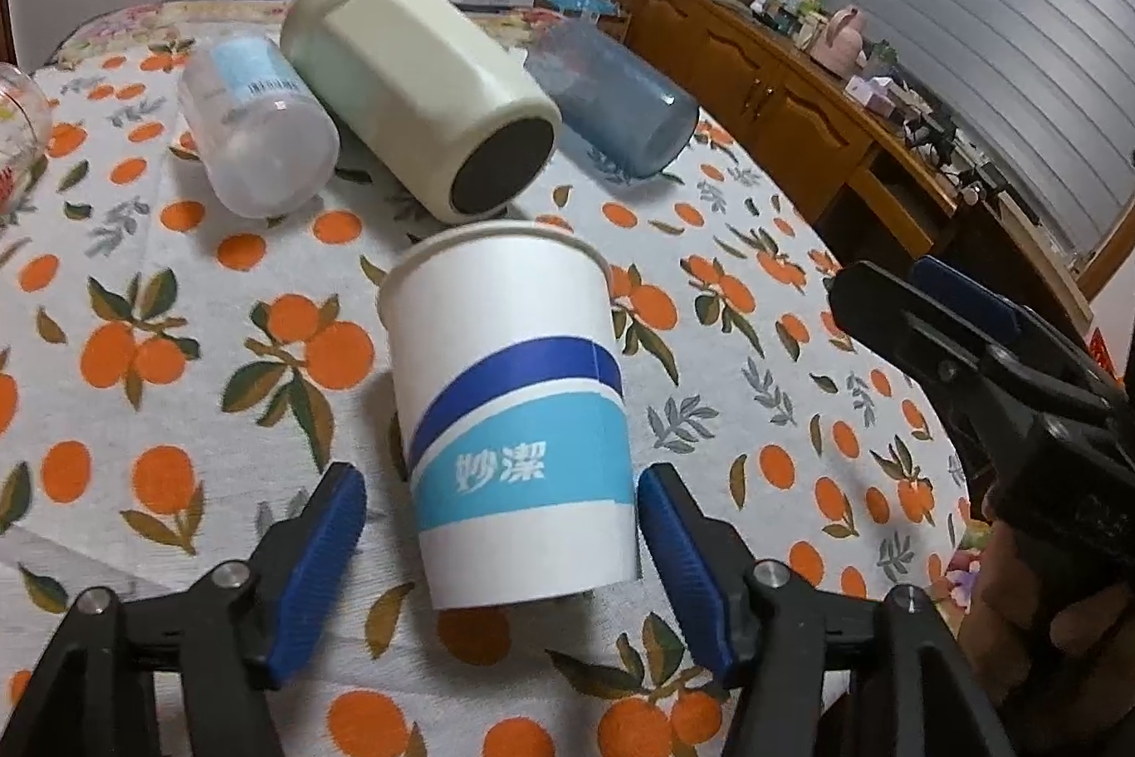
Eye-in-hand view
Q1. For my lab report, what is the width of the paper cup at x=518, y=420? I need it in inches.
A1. Approximately 2.0 in.

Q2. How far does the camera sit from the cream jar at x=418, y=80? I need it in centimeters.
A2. Approximately 17.6 cm.

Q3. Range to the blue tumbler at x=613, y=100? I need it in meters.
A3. Approximately 0.266 m.

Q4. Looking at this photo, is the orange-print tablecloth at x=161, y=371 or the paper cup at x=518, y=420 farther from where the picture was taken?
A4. The orange-print tablecloth.

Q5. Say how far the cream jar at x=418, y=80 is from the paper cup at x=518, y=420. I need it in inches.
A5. Approximately 5.6 in.

